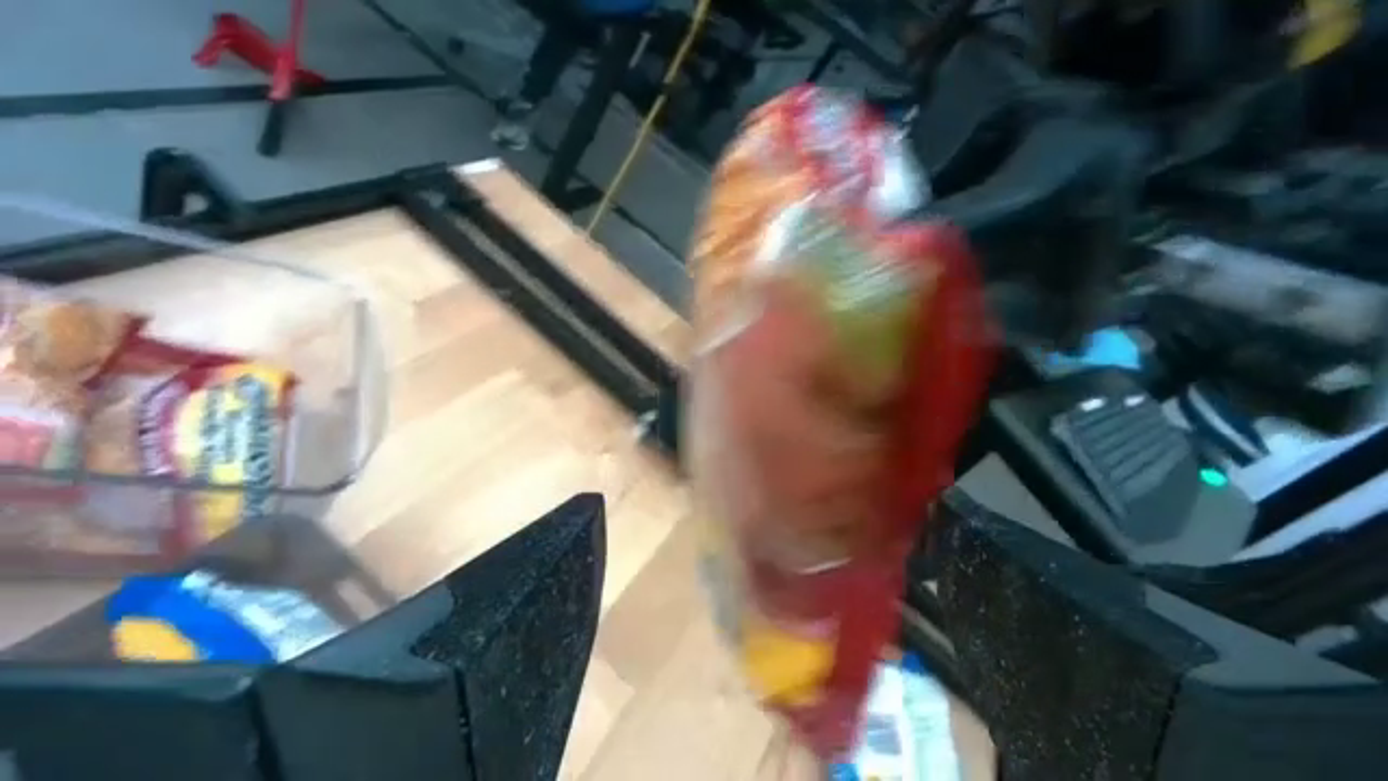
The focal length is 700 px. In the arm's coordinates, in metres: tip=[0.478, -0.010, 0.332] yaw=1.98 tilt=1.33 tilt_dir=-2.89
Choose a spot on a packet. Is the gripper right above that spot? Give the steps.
Packet: at (836, 369)
Where the gripper would land: below the picture
Error right in the picture ≈ -0.001 m
Error up in the picture ≈ 0.012 m
Picture right, in the arm's axes = (cos(yaw), sin(yaw)) = (cos(1.98), sin(1.98)) = (-0.398, 0.917)
Picture up, in the arm's axes = (-sin(yaw), cos(yaw)) = (-0.917, -0.398)
Move = error right × picture right + error up × picture up = -0.001 × (-0.398, 0.917) + 0.012 × (-0.917, -0.398) = (-0.011, -0.006) m
New position = tip + move = (0.478, -0.010) + (-0.011, -0.006) = (0.467, -0.016) m
Length of the move = √((-0.011)² + (-0.006)²) = 0.013 m
Lined up (within 0.02 m)? 0.013 < 0.02, so yes
